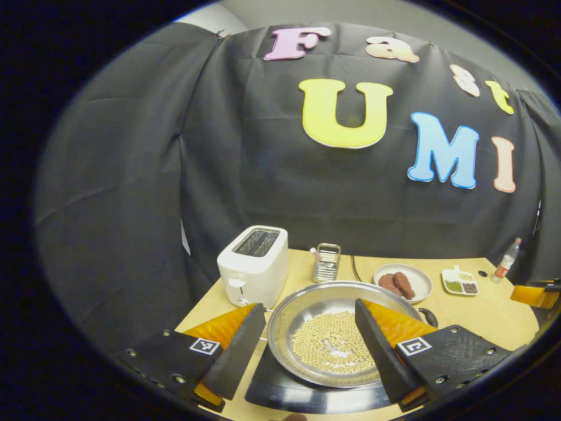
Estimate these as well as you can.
**what is distance of the spot at pixel 154,251 to the camera
A rough figure will do. Tell me briefly.**
Roughly 65 cm.

**Say the depth of the spot at pixel 370,314. A rough figure will do. Tell me briefly.**
The camera is 10 cm from the spot at pixel 370,314.

**Please tell me the depth of the spot at pixel 273,134 as seen from the camera. A rough figure will do. Tell me briefly.**
62 cm.

**Depth-wise, the spot at pixel 351,345 or the spot at pixel 349,210: which comes first? Tell me briefly.**
Should be the spot at pixel 351,345.

**What's the distance from my viewpoint to the spot at pixel 458,261? A rough figure will do. Tell me briefly.**
Depth: 52 cm.

**Depth of the spot at pixel 378,232 from the viewer? A rough figure will do. Tell me briefly.**
About 62 cm.

